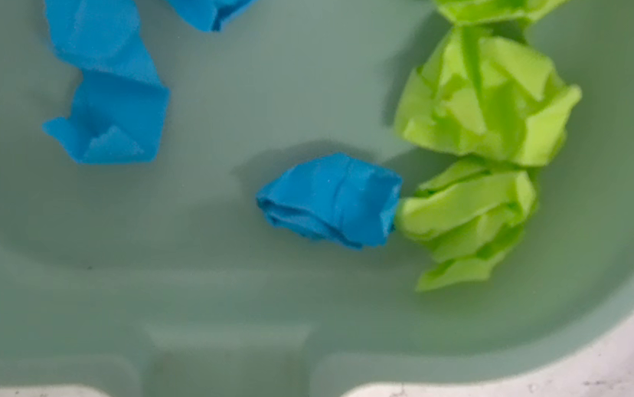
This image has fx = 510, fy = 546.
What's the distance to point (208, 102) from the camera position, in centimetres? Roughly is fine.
Depth: 11 centimetres.

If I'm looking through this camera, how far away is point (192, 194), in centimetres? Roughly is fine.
Looks like 11 centimetres.

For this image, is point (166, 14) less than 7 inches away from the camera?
Yes.

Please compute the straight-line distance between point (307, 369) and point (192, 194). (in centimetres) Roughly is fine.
Roughly 4 centimetres in a straight line.

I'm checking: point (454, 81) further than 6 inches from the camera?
No.

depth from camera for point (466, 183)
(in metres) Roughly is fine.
Around 0.10 metres.

